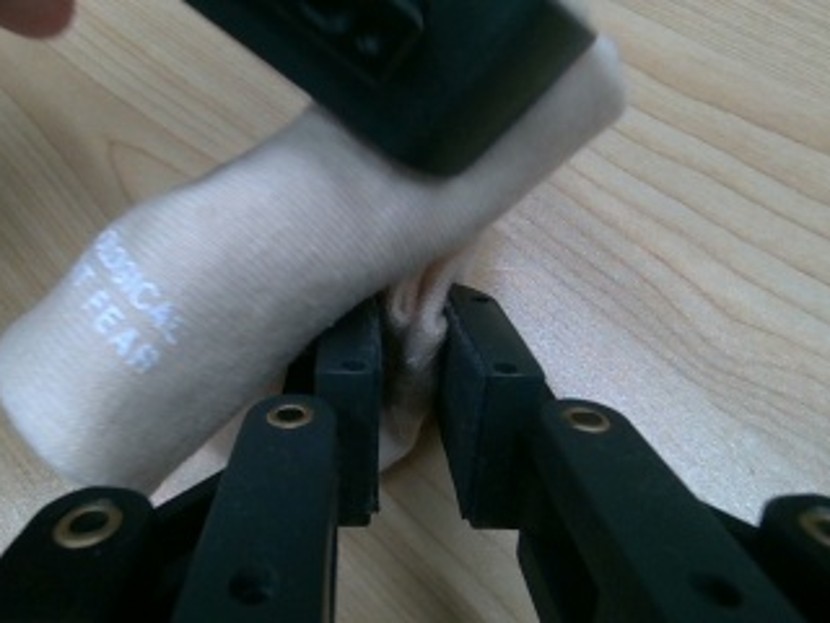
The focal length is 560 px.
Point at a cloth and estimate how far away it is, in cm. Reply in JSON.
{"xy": [224, 271], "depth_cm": 7.1}
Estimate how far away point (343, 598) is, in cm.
9.9
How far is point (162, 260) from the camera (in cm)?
7.0
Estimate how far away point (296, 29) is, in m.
0.057
